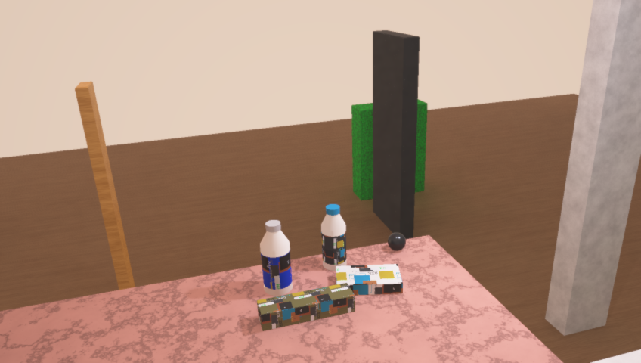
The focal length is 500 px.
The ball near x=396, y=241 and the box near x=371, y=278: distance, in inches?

The actual distance between the ball near x=396, y=241 and the box near x=371, y=278 is close to 6.2 inches.

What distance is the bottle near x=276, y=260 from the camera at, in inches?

The bottle near x=276, y=260 has a depth from the camera of 39.4 inches.

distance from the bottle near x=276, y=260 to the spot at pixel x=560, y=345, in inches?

In the real scene, the bottle near x=276, y=260 and the spot at pixel x=560, y=345 are separated by 65.4 inches, point to point.

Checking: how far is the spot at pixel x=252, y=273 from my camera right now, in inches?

Relative to the camera, the spot at pixel x=252, y=273 sits at a depth of 43.9 inches.

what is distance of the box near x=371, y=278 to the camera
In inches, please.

In camera coordinates, the box near x=371, y=278 has a depth of 40.6 inches.

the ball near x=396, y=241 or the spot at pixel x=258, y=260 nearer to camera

In this photo, of the ball near x=396, y=241 and the spot at pixel x=258, y=260, the one closer to the camera is the ball near x=396, y=241.

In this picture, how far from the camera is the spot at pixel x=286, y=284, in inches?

The camera depth at the spot at pixel x=286, y=284 is 40.6 inches.

